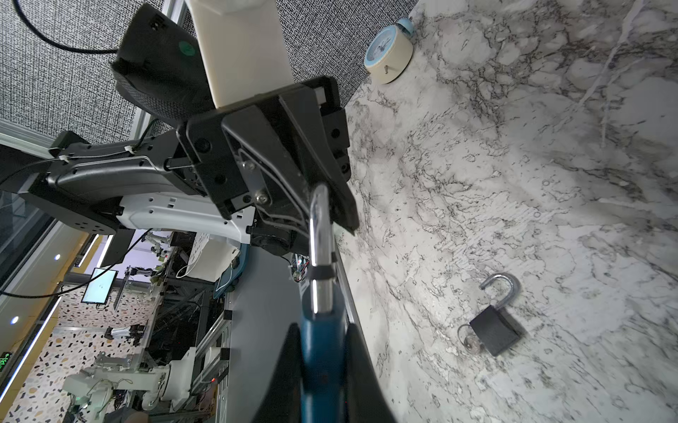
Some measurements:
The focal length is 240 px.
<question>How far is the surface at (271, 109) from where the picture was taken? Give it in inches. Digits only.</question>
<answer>5.1</answer>
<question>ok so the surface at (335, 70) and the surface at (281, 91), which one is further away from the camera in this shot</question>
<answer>surface at (335, 70)</answer>
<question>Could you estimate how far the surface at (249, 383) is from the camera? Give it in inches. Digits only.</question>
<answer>21.7</answer>
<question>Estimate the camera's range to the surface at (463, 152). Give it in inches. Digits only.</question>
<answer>12.2</answer>
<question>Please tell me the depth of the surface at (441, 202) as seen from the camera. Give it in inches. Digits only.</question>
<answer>12.3</answer>
